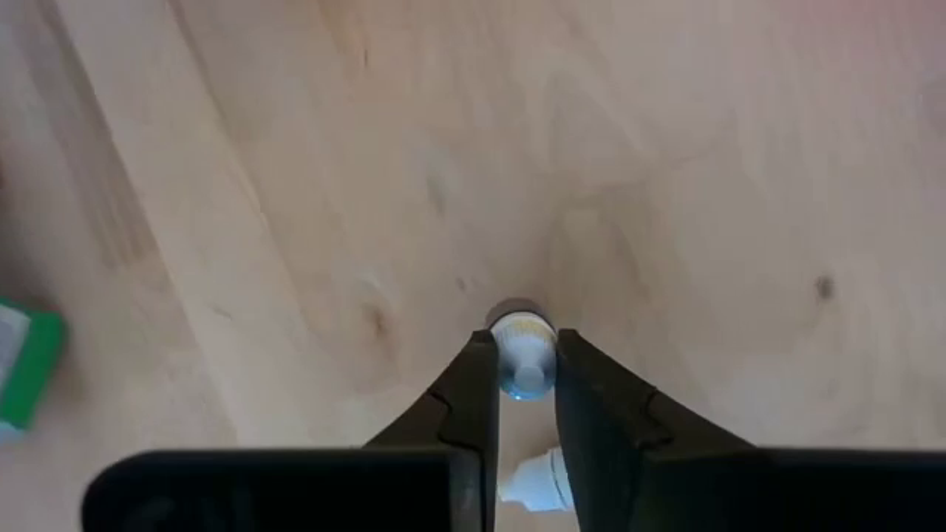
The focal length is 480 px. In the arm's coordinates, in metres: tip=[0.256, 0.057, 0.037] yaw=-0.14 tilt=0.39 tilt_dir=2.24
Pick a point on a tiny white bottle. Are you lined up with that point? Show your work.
Tiny white bottle: at (521, 355)
Spot straight below the gripper: (521, 349)
Offset right in the image ≈ 0.002 m
Offset up in the image ≈ 0.001 m
Image right, in the arm's axes = (cos(yaw), sin(yaw)) = (cos(-0.14), sin(-0.14)) = (0.990, -0.140)
Image up, in the arm's axes = (-sin(yaw), cos(yaw)) = (0.140, 0.990)
Move = offset right * image right + offset up * image up = 0.002 * (0.990, -0.140) + 0.001 * (0.140, 0.990) = (0.002, 0.001) m
New position = tip + move = (0.256, 0.057) + (0.002, 0.001) = (0.258, 0.058) m
Length of the move = sqrt(0.002^2 + 0.001^2) = 0.002 m
Lined up (within 0.02 m)? 0.002 < 0.02, so yes
